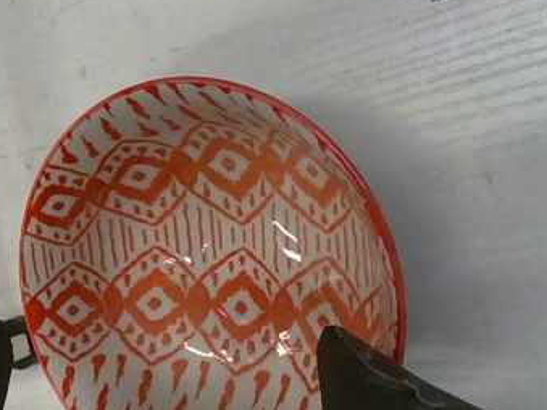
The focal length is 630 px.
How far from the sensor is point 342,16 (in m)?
0.199

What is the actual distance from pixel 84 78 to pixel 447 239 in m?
0.144

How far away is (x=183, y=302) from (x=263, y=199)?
0.047 metres

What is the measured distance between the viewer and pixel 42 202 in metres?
0.184

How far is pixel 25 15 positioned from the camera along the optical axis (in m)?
0.248

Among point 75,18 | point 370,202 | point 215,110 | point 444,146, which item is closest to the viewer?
point 370,202

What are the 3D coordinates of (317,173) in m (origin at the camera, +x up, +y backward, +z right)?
(0.008, -0.184, 0.012)

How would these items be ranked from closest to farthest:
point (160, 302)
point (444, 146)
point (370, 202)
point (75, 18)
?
point (370, 202) → point (444, 146) → point (160, 302) → point (75, 18)

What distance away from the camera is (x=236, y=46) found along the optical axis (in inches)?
8.40

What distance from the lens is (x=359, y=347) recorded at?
0.417 feet

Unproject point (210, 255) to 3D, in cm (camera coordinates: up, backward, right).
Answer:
(-1.7, -21.4, -2.2)

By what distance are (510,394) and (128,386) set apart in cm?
11.7

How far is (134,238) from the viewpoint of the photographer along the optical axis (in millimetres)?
212

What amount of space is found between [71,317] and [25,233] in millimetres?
33

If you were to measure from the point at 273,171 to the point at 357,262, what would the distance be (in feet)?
0.121

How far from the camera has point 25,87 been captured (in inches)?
9.92

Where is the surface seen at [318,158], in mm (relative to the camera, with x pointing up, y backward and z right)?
(12, -170, 11)

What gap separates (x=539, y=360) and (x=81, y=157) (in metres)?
0.144

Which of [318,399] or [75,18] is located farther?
[75,18]

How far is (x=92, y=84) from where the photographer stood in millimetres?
238

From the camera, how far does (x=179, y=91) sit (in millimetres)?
162

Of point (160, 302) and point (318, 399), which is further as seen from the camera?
point (160, 302)

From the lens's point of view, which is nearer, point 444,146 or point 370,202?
point 370,202
